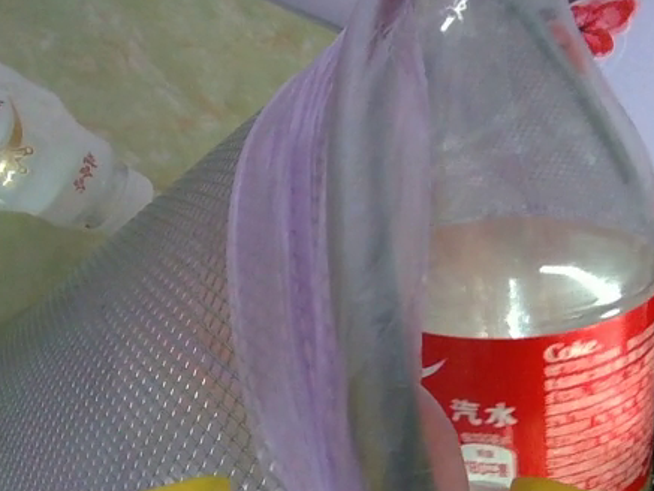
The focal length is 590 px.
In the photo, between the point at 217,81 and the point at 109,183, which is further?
the point at 217,81

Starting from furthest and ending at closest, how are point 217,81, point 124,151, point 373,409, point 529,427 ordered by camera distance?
1. point 217,81
2. point 124,151
3. point 529,427
4. point 373,409

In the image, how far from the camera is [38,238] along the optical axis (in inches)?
13.37

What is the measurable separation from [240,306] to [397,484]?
0.146ft

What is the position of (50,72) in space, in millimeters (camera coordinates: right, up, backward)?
(-172, 107, -384)

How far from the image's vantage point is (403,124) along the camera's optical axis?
0.09m

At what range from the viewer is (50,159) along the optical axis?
294mm

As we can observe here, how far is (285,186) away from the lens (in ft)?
0.34

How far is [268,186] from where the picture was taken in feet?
0.36

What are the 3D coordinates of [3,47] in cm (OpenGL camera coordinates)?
(-19.1, 11.7, -36.6)

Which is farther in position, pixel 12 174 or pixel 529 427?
pixel 12 174

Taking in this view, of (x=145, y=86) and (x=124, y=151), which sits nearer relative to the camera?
(x=124, y=151)

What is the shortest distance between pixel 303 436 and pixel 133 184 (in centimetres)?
27.9

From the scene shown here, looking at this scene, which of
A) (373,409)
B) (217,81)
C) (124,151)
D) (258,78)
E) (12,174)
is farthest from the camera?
(258,78)

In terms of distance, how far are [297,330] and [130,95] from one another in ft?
1.25

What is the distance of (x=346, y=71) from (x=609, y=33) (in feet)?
2.08

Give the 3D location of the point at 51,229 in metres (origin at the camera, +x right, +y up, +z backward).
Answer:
(-0.158, 0.009, -0.347)

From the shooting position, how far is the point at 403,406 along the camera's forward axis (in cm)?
7.4

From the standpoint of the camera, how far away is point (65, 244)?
1.149ft

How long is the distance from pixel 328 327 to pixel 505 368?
0.118ft

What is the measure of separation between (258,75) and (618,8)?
388 millimetres

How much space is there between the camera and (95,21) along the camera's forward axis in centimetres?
42.4

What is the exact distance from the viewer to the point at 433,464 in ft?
0.24
